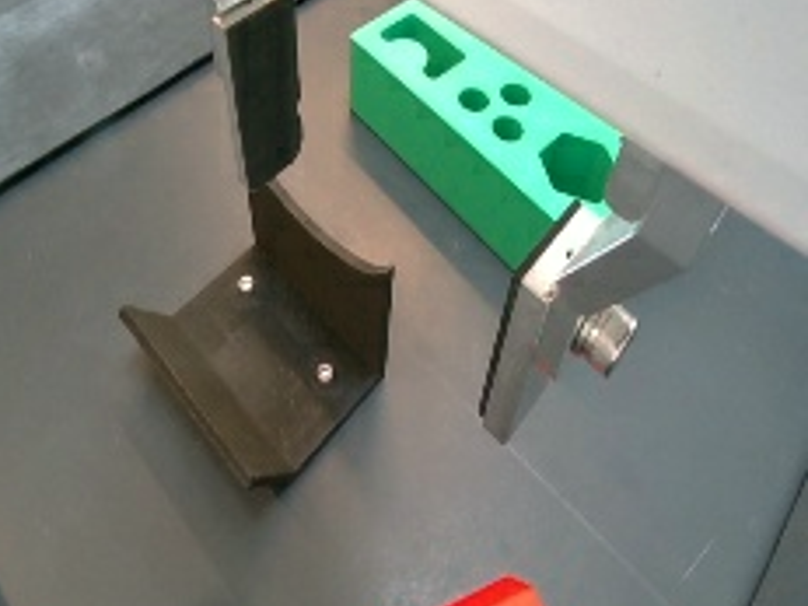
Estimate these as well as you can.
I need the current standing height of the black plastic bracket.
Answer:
2.4 inches
